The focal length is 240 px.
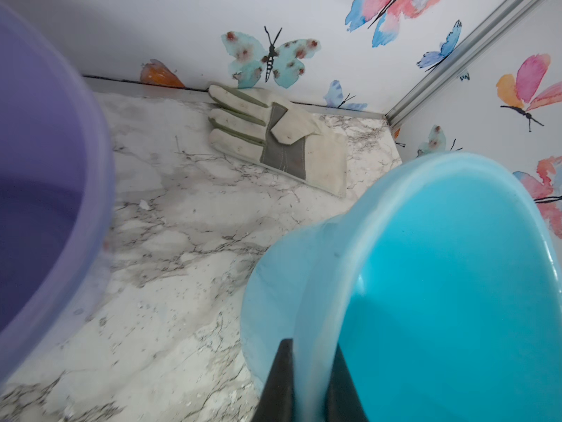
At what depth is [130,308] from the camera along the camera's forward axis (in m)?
0.25

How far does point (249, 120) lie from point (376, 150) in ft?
0.95

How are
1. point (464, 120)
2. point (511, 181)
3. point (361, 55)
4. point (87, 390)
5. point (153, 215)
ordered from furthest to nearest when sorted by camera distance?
point (464, 120) > point (361, 55) > point (153, 215) > point (87, 390) > point (511, 181)

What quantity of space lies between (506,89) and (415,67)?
0.546ft

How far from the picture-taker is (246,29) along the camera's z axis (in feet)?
1.05

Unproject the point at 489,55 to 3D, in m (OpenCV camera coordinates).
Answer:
(0.391, -0.272, 0.411)

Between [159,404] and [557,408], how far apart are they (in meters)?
0.30

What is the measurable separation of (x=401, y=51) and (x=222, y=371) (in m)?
0.55

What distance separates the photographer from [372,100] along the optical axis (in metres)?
0.53

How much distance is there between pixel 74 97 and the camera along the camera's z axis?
0.12 m

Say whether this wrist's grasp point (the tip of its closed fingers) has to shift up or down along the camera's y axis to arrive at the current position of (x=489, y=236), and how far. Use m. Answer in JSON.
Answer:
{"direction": "up", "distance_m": 0.037}

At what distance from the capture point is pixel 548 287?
0.423 ft

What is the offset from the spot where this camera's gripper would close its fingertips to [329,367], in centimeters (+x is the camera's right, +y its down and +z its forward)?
(0.4, -1.2, -3.0)

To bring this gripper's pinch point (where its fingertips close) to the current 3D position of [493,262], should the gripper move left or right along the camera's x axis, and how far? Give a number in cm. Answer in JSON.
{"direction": "right", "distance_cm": 13.0}

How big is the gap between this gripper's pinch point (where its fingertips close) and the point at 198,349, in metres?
0.21

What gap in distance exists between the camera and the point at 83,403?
0.21 meters

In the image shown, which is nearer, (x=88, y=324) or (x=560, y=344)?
(x=560, y=344)

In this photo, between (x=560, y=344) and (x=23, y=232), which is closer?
(x=560, y=344)

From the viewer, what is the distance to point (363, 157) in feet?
1.57

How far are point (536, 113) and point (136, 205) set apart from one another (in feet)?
2.05

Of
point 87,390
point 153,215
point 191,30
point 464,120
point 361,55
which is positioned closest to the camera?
point 87,390

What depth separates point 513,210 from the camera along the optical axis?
12.1cm

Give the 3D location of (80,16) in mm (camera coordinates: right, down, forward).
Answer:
(-204, -187, 268)

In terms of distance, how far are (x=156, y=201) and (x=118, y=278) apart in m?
0.09

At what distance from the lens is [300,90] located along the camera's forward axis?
1.440 ft

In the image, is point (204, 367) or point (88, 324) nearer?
point (88, 324)

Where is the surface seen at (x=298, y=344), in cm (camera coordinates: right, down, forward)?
(0.5, 3.6, 6.7)
